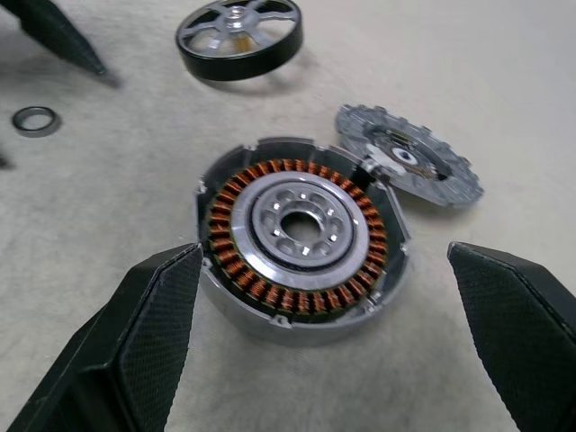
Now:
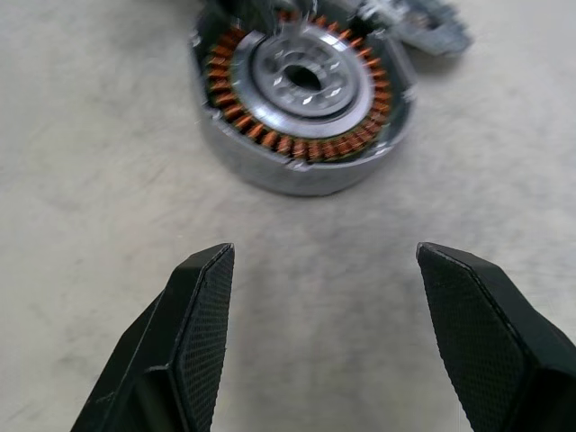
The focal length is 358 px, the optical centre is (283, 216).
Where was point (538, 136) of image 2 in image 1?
hidden
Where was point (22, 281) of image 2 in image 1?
out of view
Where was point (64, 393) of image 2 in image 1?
out of view
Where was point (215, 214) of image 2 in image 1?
hidden
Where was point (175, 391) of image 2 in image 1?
on the gripper
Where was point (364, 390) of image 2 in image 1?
out of view
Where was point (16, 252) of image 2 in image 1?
out of view
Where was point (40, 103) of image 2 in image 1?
out of view
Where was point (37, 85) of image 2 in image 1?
out of view
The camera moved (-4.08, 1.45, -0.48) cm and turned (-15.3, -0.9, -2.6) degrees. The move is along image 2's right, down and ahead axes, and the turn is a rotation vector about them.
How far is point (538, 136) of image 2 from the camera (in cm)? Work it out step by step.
In image 1: hidden, so can't triangulate
Depth by eye ≈ 17.3 cm
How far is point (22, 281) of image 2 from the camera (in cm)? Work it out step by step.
In image 1: out of view, so can't triangulate
Depth by eye ≈ 10.9 cm
